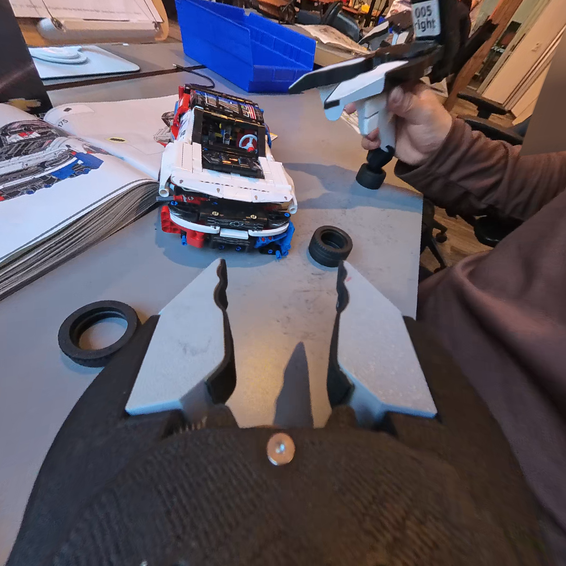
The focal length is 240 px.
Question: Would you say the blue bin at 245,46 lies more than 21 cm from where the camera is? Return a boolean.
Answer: true

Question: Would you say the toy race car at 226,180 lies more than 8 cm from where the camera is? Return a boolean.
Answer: true

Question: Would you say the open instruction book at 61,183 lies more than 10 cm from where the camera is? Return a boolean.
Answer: true

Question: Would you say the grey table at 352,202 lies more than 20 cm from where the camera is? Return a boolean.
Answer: true

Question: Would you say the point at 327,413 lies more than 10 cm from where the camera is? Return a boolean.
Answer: true

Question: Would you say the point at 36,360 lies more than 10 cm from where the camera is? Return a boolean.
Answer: true

